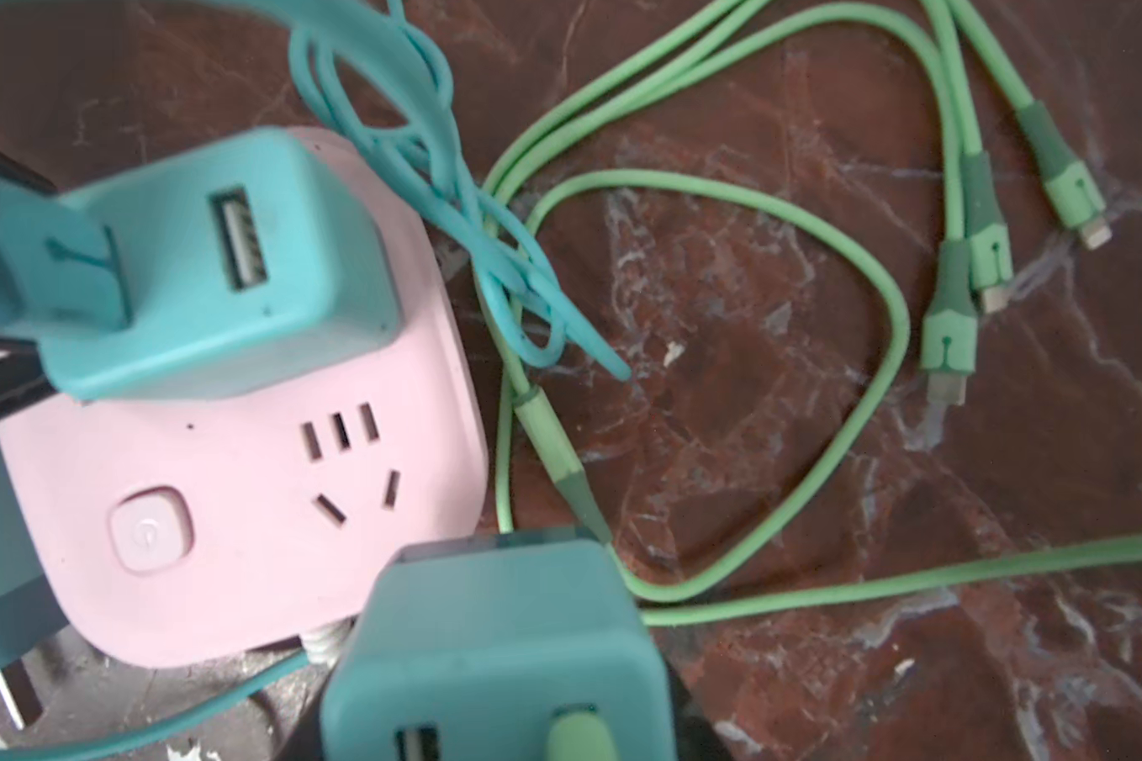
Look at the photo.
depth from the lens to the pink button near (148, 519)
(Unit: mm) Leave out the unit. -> 119
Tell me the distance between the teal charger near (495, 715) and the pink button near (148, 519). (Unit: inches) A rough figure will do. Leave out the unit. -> 4
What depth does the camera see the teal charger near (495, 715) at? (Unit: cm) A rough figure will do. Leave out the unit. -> 6
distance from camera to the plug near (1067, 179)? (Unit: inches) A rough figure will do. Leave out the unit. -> 6
